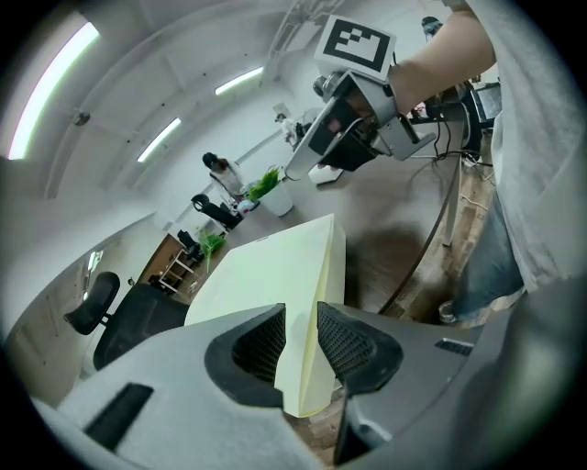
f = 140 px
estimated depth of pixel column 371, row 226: 237 mm
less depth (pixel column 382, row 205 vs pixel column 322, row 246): pixel column 322, row 246
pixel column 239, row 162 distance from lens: 3677 mm
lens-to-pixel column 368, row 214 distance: 261 mm
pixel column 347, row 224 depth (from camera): 276 mm
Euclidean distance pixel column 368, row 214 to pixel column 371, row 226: 36 mm
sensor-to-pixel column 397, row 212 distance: 219 mm
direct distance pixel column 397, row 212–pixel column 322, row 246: 163 mm
